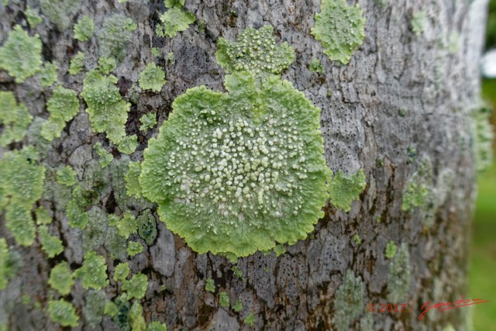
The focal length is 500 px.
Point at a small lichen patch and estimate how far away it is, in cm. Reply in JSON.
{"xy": [399, 275], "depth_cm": 23.6}
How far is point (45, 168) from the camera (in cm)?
19.4
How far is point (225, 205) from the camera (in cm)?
20.3
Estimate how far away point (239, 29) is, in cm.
20.5
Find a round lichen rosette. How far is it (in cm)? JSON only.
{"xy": [239, 166], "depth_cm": 20.2}
